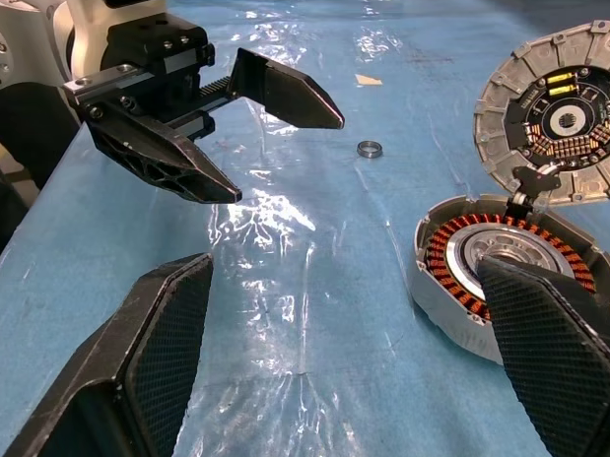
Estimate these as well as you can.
Pixel (358, 298) is at a depth of 20.5cm.
Between pixel (584, 392) and pixel (518, 105), the distance is 18.5cm.
In this image, the depth of pixel (79, 273) is roughly 21.9cm.
